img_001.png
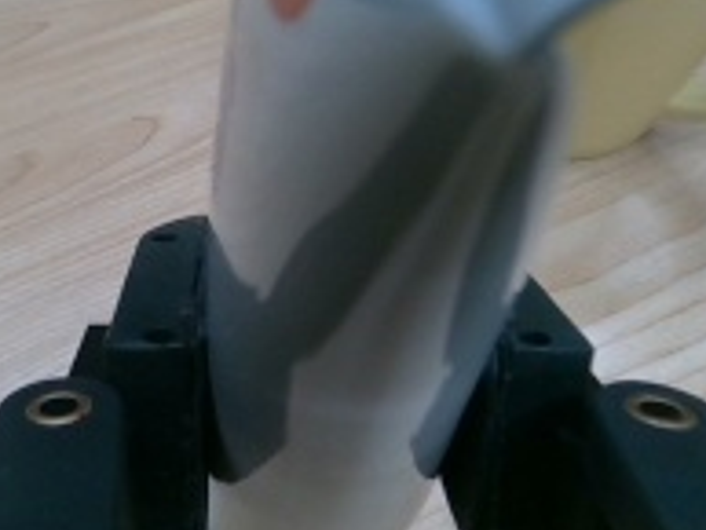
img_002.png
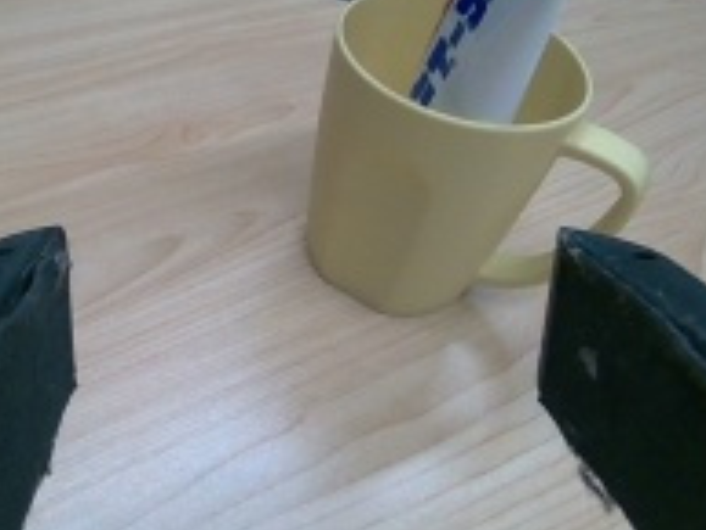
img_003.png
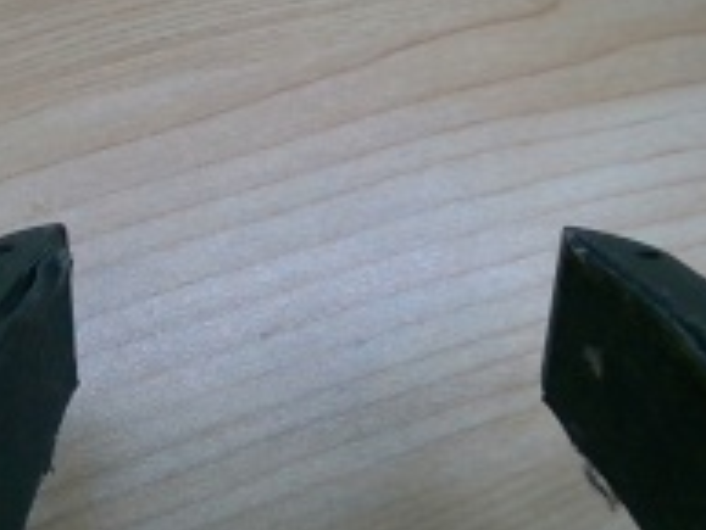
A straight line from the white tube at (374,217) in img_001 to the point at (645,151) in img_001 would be 9.2 in long.
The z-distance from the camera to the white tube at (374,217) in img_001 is 2.4 in.
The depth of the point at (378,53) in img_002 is 12.1 in.
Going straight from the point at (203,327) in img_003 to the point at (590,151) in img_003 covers 3.4 in.
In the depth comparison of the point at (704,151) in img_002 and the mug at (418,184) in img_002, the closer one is the mug at (418,184) in img_002.
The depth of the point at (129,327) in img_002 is 11.3 in.
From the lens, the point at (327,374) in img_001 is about 2.9 in away.
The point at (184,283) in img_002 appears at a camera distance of 12.1 in.
